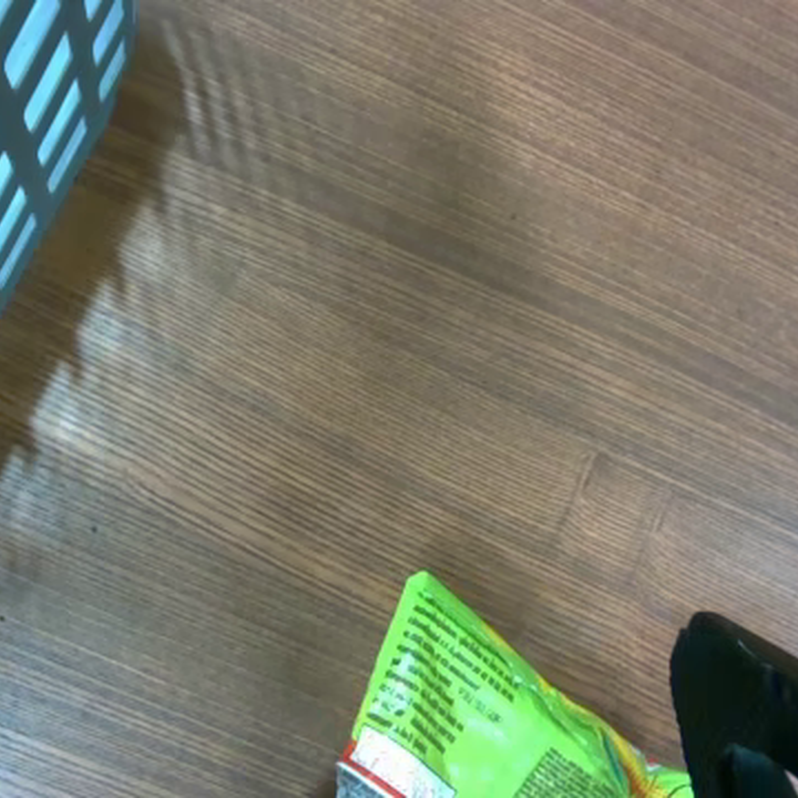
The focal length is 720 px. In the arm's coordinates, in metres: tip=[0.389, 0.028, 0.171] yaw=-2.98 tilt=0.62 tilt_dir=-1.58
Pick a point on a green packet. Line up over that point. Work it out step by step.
Green packet: pixel (466, 730)
Where the gripper would land: (260, 564)
Error right in the picture: about 0.072 m
Error up in the picture: about -0.055 m
Picture right, in the arm's axes = (cos(yaw), sin(yaw)) = (cos(-2.98), sin(-2.98)) = (-0.987, -0.161)
Picture up, in the arm's axes = (-sin(yaw), cos(yaw)) = (0.161, -0.987)
Move = error right * picture right + error up * picture up = 0.072 * (-0.987, -0.161) + (-0.055) * (0.161, -0.987) = (-0.080, 0.043) m
Target = tip + move = (0.389, 0.028) + (-0.080, 0.043) = (0.309, 0.071) m
Distance to move = sqrt((-0.080)^2 + 0.043^2) = 0.091 m
Already lined up (within 0.02 m)? 0.091 >= 0.02, so no
